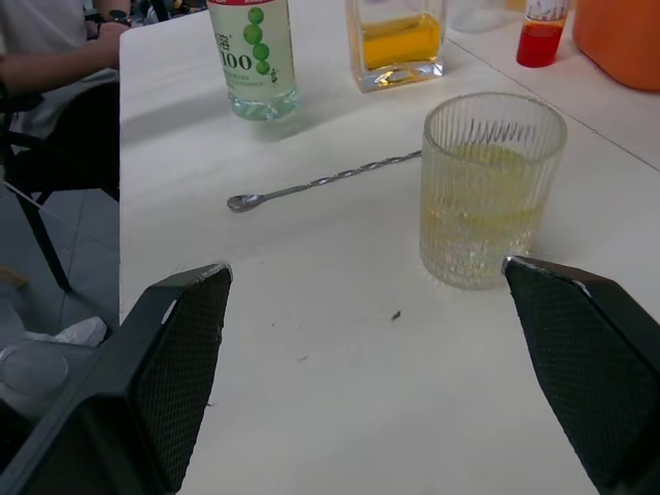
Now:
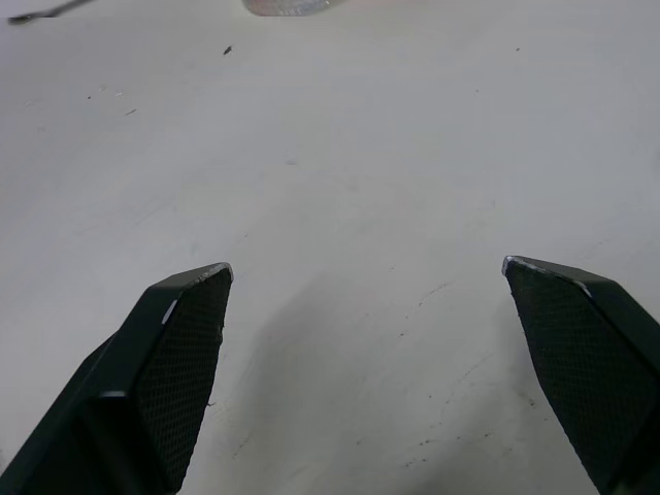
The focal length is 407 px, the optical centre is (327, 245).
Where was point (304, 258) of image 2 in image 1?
out of view
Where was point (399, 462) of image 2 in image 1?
out of view
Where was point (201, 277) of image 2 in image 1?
on the gripper
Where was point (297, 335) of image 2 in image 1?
out of view
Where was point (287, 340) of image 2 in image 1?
out of view
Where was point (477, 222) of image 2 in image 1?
out of view
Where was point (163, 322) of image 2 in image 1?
on the gripper
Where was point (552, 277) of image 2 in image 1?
on the gripper
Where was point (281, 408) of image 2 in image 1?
out of view
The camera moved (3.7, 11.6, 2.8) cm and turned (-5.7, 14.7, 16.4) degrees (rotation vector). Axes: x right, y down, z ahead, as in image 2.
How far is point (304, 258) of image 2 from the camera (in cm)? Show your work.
Same point in image 1: out of view, so can't triangulate
Depth ≈ 13.6 cm
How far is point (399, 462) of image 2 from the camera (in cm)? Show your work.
Same point in image 1: out of view, so can't triangulate
Depth ≈ 9.9 cm
